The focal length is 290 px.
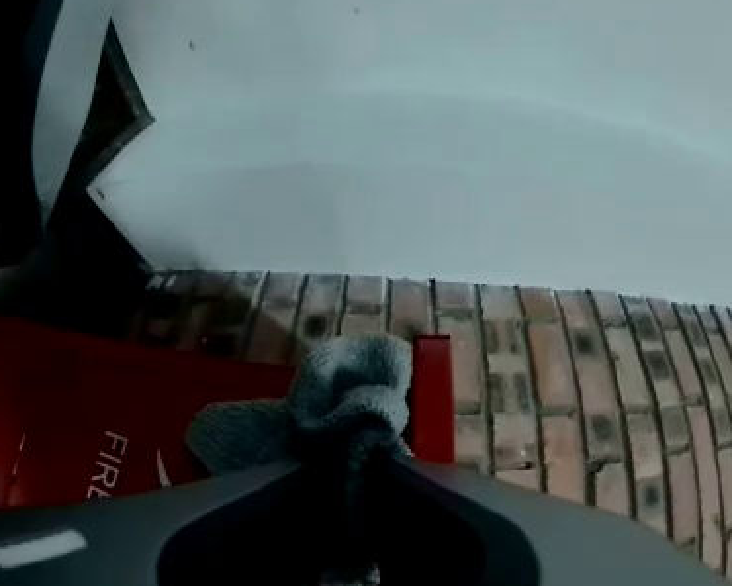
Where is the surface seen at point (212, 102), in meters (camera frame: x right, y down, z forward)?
(-0.215, -0.272, 0.355)

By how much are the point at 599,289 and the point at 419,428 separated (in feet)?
1.435

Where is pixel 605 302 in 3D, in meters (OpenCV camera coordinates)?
(0.356, 0.011, 0.373)

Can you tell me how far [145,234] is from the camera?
1.250 feet

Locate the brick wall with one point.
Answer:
(658, 385)

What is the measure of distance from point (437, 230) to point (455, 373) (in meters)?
0.171

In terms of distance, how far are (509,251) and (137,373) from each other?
1.298 ft

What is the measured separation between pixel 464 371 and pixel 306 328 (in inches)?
8.00

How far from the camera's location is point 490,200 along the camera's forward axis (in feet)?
1.041

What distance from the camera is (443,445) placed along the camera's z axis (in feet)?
0.332

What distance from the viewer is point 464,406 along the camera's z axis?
0.308 metres

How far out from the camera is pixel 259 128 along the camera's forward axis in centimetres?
29.6

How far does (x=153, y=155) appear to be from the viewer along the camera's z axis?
0.309m

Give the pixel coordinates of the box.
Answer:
(71, 404)

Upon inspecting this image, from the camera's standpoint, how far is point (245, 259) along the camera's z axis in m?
0.413

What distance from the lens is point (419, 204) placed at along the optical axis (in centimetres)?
32.6

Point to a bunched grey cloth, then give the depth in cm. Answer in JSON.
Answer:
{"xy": [325, 396], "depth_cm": 11.6}

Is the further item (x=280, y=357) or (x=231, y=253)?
(x=231, y=253)

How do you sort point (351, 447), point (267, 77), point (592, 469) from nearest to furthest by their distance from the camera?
1. point (351, 447)
2. point (592, 469)
3. point (267, 77)

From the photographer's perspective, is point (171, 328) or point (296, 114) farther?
point (171, 328)
